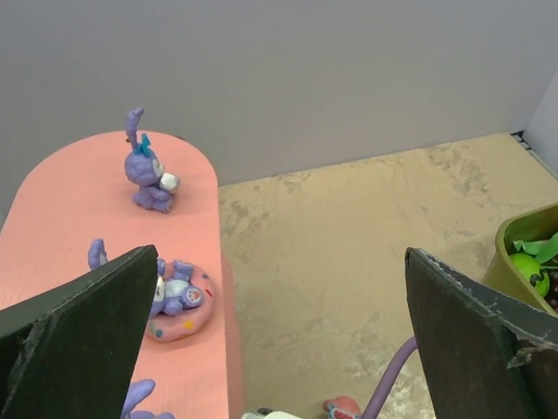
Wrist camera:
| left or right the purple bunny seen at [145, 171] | left |
